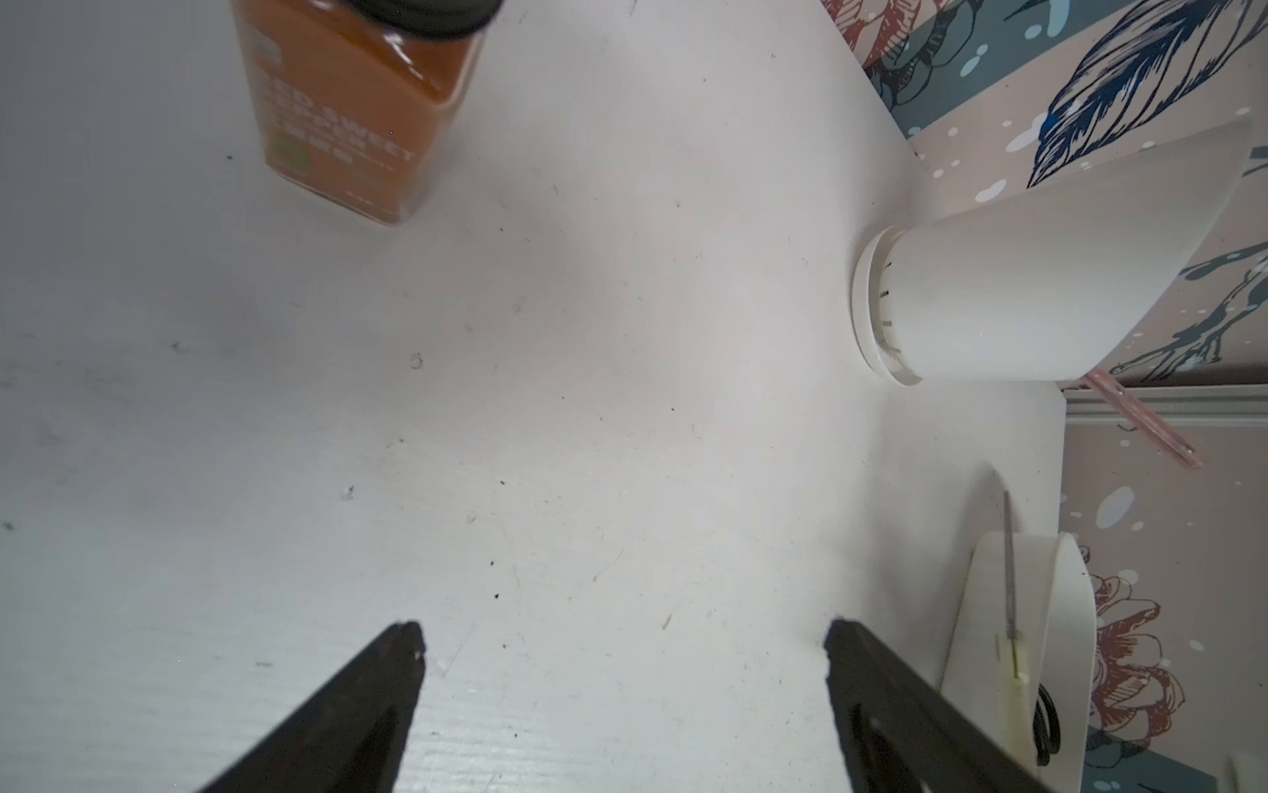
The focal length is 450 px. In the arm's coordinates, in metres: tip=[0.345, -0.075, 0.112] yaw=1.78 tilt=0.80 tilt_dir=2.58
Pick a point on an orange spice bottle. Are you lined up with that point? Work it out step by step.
Orange spice bottle: pixel (358, 117)
Going straight down, the gripper lands at: (479, 540)
Gap right in the picture ≈ -0.051 m
Gap up in the picture ≈ 0.111 m
Picture right, in the arm's axes = (cos(yaw), sin(yaw)) = (cos(1.78), sin(1.78)) = (-0.208, 0.978)
Picture up, in the arm's axes = (-sin(yaw), cos(yaw)) = (-0.978, -0.208)
Move = gap right × picture right + gap up × picture up = -0.051 × (-0.208, 0.978) + 0.111 × (-0.978, -0.208) = (-0.098, -0.073) m
Goal = tip + move = (0.345, -0.075) + (-0.098, -0.073) = (0.247, -0.148) m
Length of the move = √((-0.098)² + (-0.073)²) = 0.122 m
Lined up (within 0.02 m)? 0.122 ≥ 0.02, so no
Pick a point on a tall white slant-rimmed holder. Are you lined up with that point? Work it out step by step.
Tall white slant-rimmed holder: pixel (1015, 289)
Going straight down, the gripper lands at: (479, 540)
Gap right in the picture ≈ 0.278 m
Gap up in the picture ≈ 0.117 m
Picture right, in the arm's axes = (cos(yaw), sin(yaw)) = (cos(1.78), sin(1.78)) = (-0.208, 0.978)
Picture up, in the arm's axes = (-sin(yaw), cos(yaw)) = (-0.978, -0.208)
Move = gap right × picture right + gap up × picture up = 0.278 × (-0.208, 0.978) + 0.117 × (-0.978, -0.208) = (-0.172, 0.248) m
Goal = tip + move = (0.345, -0.075) + (-0.172, 0.248) = (0.173, 0.173) m
Length of the move = √((-0.172)² + 0.248²) = 0.302 m
Lined up (within 0.02 m)? 0.302 ≥ 0.02, so no
